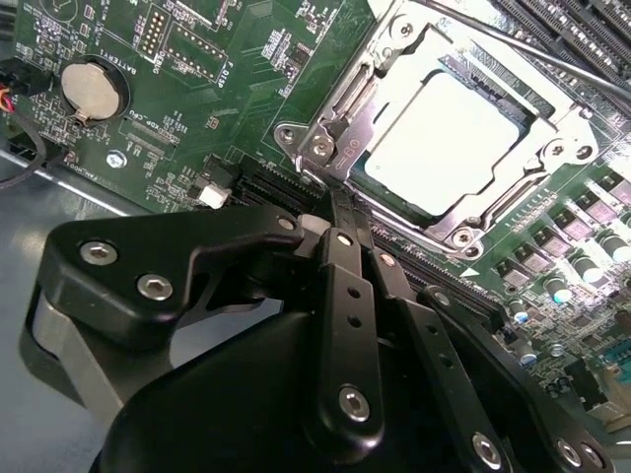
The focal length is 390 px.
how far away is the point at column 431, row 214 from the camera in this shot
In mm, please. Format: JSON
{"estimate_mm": 157}
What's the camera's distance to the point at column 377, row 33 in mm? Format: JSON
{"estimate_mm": 120}
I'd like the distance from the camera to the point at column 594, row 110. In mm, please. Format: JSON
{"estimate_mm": 133}
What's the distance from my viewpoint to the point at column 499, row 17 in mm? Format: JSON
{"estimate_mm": 118}
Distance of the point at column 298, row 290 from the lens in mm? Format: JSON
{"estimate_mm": 109}
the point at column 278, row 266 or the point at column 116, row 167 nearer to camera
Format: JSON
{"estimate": "point at column 278, row 266"}
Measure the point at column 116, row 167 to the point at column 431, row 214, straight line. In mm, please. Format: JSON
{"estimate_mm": 127}
